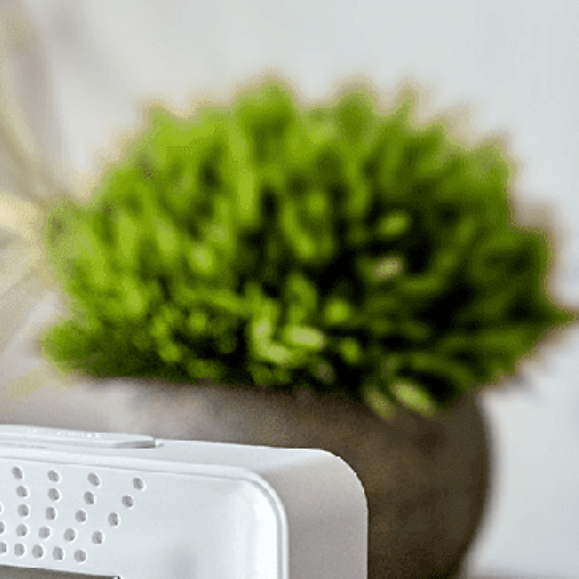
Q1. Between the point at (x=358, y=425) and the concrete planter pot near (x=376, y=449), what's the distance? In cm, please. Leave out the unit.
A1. 0.8

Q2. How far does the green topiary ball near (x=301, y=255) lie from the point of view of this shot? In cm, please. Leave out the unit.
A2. 61.9

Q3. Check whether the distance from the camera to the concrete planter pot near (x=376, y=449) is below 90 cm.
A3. Yes.

